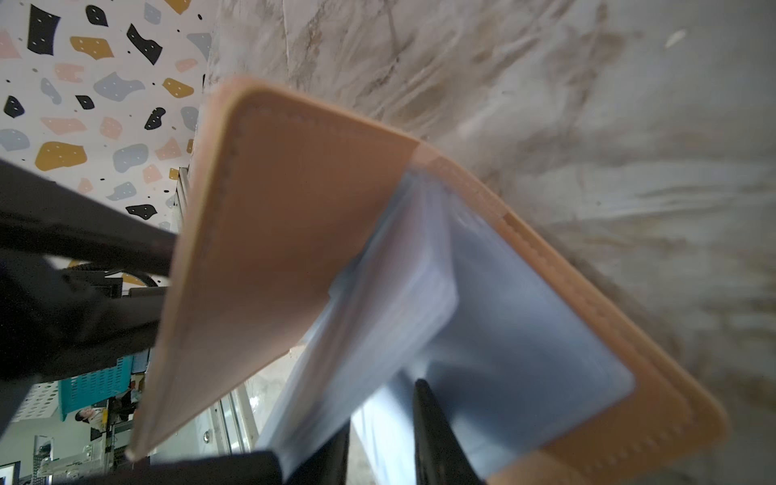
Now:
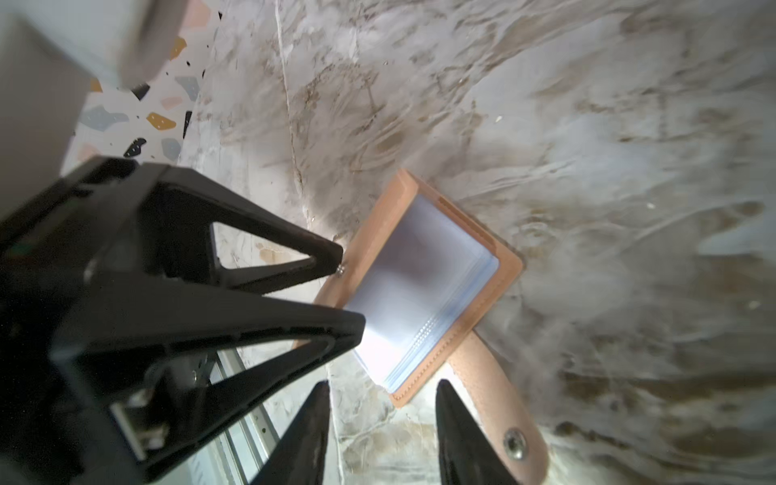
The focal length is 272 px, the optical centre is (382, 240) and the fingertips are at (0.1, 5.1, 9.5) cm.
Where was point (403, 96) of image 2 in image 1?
[446, 17]
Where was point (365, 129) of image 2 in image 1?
[382, 84]
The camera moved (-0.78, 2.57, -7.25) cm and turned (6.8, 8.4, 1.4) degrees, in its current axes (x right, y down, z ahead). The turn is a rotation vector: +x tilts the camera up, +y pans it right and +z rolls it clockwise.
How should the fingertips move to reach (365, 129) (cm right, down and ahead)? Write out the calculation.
In image 1: (382, 84)
Lens distortion: small
Without the rotation = (382, 84) rotated by (-6.8, -8.4, -1.4) degrees = (340, 123)
Disparity in x = 340 - 365 = -25 px
Pixels from centre = 340 - 382 = -42 px
Depth = (focal length · move right - pixels from centre · move ahead) / disparity = (272 · (-0.78) - (-42) · (-7.25)) / (-25) = (-212.16 - 304.5) / (-25) = -516.66 / (-25) = 20.7 cm
Right of the camera ≈ -1.3 cm
Down from the camera ≈ -7.8 cm
Offset = (right, down, depth) - fingertips = (-1.3, -7.8, 20.7) - (0.1, 5.1, 9.5) = (-1.4, -12.9, 11.2) cm
Between the fingers? no
